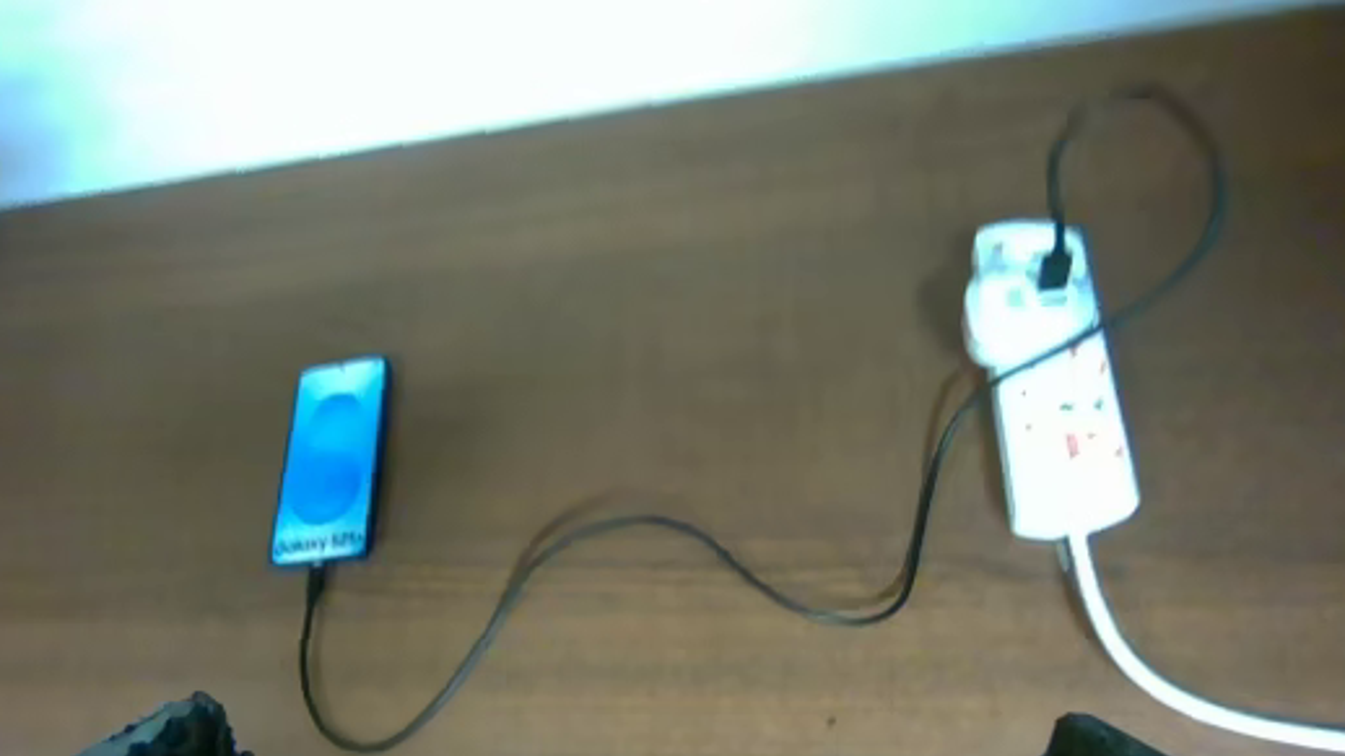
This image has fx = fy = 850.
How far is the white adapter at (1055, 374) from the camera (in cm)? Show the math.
True size ~ 6.7 cm
Opposite edges: (996, 388), (1110, 363)
Apparent size = sqrt((1110 - 996)**2 + (388 - 363)**2) = 117 px
Distance = focal length * true size / apparent size = 850 * 6.7 / 117 = 48.7 cm
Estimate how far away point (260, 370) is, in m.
0.669
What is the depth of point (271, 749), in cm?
52.4
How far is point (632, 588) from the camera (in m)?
0.522
